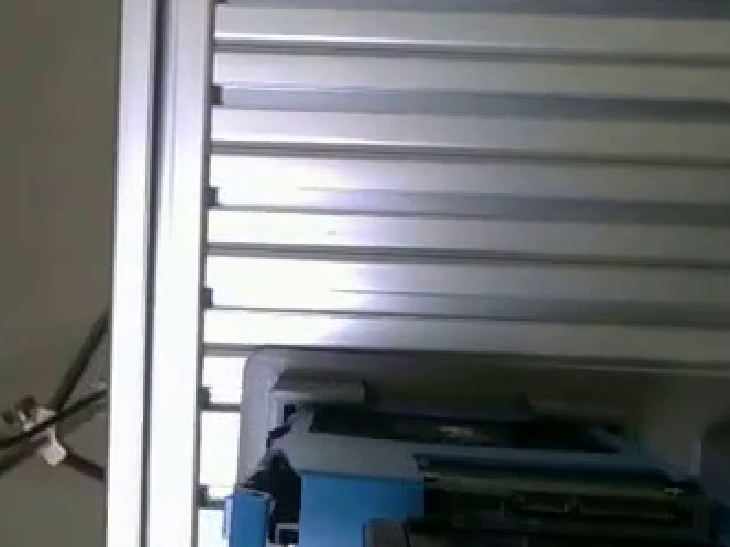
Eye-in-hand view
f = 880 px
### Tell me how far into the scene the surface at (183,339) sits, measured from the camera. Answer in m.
Depth: 0.342 meters.

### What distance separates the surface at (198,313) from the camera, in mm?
Close to 342 millimeters.

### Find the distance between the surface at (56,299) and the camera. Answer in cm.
Looks like 116.3 centimeters.

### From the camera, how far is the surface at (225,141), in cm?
Looks like 34.4 centimeters.

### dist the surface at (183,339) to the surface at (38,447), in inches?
I'd say 35.2 inches.

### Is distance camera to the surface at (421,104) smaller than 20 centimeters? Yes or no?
No

